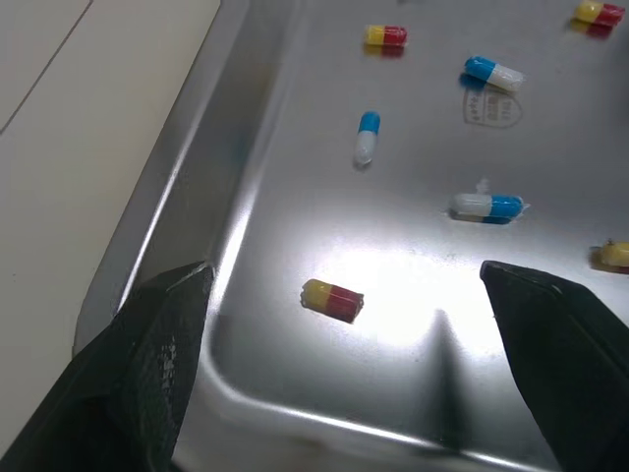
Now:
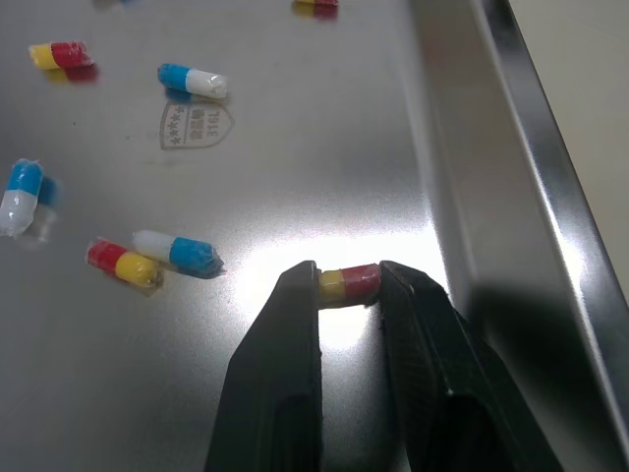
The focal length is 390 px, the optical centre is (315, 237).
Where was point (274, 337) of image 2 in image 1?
on the gripper
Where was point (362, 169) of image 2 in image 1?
out of view
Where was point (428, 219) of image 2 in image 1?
out of view
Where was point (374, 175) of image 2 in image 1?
out of view
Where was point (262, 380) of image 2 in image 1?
on the gripper
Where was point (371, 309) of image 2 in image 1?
out of view
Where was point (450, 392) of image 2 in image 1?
on the gripper
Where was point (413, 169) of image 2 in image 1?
out of view
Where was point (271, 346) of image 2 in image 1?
on the gripper
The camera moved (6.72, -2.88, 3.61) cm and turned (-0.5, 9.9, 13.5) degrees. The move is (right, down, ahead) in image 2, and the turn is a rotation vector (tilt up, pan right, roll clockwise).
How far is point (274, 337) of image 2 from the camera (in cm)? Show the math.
In image 1: it moves with the camera, so can't triangulate
Estimated depth ≈ 6.9 cm
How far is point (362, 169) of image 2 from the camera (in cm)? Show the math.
In image 1: out of view, so can't triangulate
Estimated depth ≈ 11.8 cm
